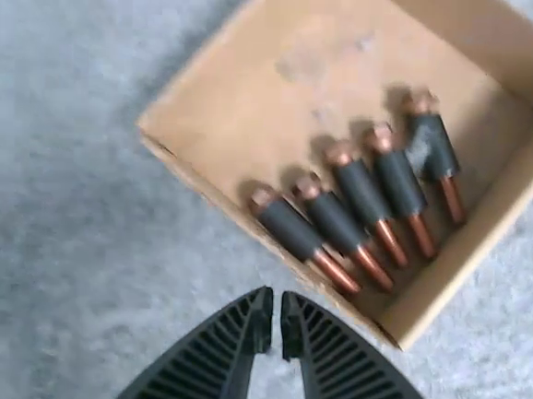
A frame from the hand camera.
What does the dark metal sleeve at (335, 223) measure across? 1.8 cm
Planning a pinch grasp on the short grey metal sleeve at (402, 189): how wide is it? 1.8 cm
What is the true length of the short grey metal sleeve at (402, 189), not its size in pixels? 3.6 cm
